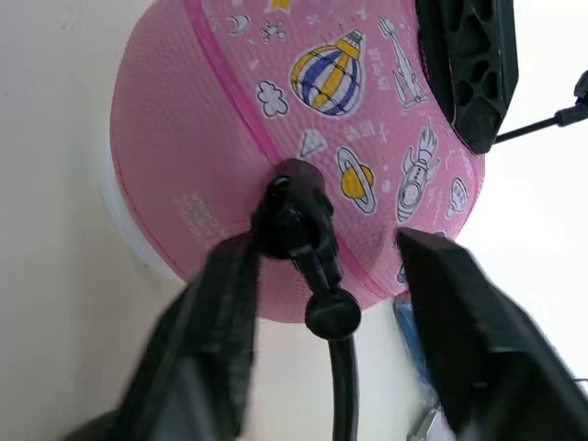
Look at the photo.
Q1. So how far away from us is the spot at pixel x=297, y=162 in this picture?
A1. Approximately 0.102m.

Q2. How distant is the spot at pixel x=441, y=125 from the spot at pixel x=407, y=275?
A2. I get 0.062m.

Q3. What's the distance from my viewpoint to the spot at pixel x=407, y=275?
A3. It's about 0.091m away.

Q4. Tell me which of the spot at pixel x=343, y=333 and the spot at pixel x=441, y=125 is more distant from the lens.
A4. That would be the spot at pixel x=441, y=125.

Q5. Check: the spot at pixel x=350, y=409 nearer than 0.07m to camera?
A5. nope

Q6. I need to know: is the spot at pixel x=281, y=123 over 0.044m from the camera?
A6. yep

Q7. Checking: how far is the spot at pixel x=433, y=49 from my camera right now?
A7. Roughly 0.123m from the viewpoint.

